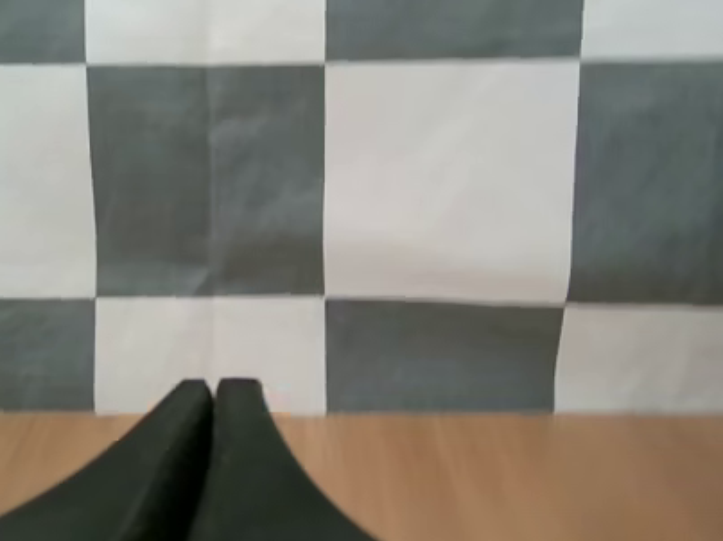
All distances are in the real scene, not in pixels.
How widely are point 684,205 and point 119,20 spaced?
14.62 inches

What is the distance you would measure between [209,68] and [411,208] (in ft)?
0.516

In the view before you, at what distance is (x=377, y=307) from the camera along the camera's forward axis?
18.54 inches

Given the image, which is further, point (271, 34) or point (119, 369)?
point (119, 369)

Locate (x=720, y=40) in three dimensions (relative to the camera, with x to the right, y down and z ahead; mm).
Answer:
(212, -137, 421)

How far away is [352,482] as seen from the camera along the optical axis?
409 mm

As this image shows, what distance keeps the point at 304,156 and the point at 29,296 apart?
20.8 centimetres

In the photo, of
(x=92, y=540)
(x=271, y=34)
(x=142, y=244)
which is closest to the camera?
(x=92, y=540)

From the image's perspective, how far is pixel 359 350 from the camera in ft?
1.569

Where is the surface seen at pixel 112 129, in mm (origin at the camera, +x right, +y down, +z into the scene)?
(-162, -91, 432)

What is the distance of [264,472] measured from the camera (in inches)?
3.31

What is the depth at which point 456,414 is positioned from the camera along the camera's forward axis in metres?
0.487

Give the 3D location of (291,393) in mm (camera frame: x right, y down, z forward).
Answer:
(-49, 83, 480)

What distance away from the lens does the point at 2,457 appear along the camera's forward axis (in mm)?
401

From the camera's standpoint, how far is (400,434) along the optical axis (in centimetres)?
46.1

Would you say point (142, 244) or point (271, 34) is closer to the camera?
point (271, 34)

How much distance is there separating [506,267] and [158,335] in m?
0.236

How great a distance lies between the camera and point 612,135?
1.436ft

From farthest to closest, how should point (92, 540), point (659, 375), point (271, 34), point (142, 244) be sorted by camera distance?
point (659, 375)
point (142, 244)
point (271, 34)
point (92, 540)

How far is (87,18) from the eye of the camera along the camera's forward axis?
412 millimetres

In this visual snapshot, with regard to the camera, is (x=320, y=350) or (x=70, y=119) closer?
(x=70, y=119)

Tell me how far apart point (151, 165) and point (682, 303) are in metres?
0.355
